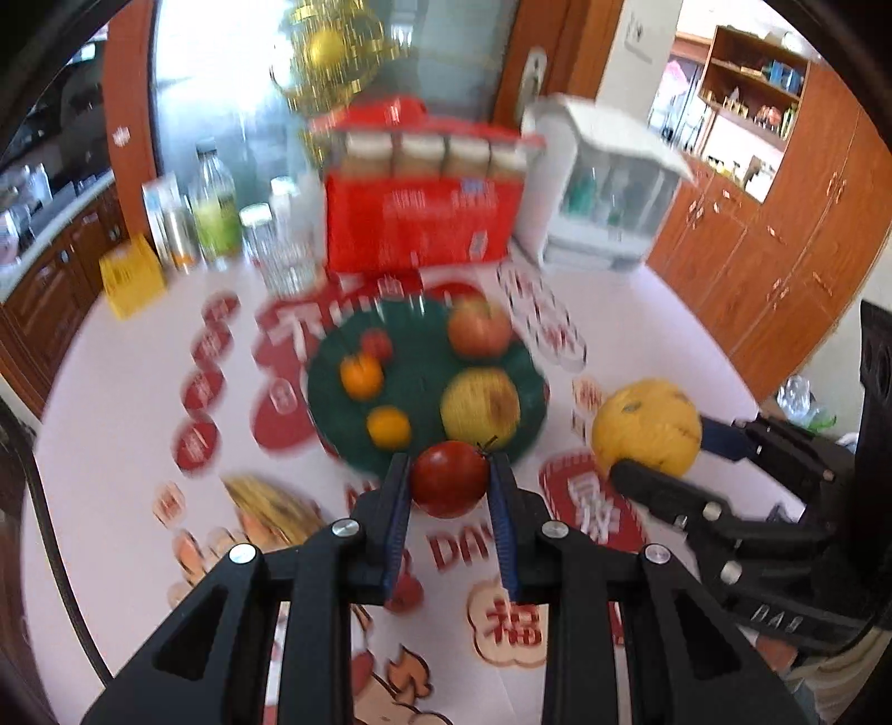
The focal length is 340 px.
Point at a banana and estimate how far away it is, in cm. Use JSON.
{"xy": [274, 511], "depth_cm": 22.2}
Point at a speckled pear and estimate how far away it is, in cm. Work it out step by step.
Location: (481, 409)
Endpoints: (440, 408), (520, 408)
Size in the image = 520 − 440 = 80 px
Real size ≈ 7.2 cm
Distance = focal length × real size ÷ size in the image = 340 × 7.2 ÷ 80 = 30.6 cm
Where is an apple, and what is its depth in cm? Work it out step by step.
Location: (478, 330)
Endpoints: (448, 339), (507, 314)
Size in the image = √((507 − 448)² + (339 − 314)²) = 64 px
Real size ≈ 6.8 cm
Distance = focal length × real size ÷ size in the image = 340 × 6.8 ÷ 64 = 36.1 cm
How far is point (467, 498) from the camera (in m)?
0.112
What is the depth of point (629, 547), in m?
0.274
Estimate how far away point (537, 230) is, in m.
0.506
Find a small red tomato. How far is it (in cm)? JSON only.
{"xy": [450, 487], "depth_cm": 10.8}
